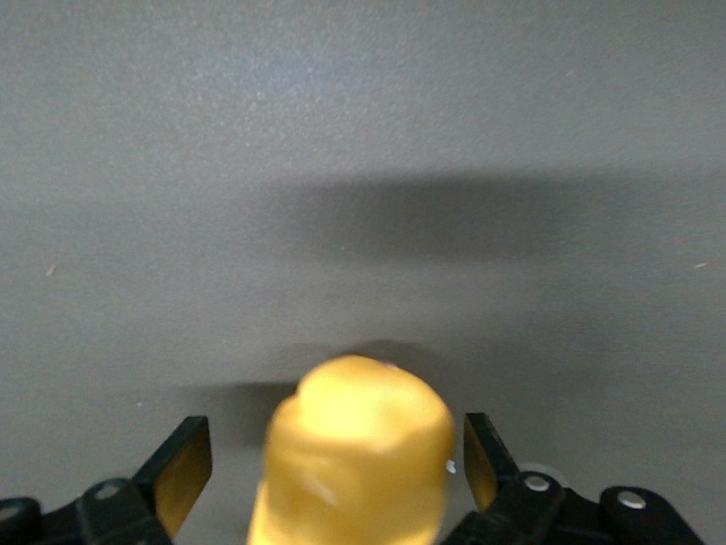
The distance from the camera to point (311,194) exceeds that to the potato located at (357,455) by 22 millimeters.
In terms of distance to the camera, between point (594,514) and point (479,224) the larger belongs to point (479,224).
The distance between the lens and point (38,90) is 149 millimeters.
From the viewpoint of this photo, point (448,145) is 148 millimeters away.
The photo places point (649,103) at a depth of 142 millimeters.
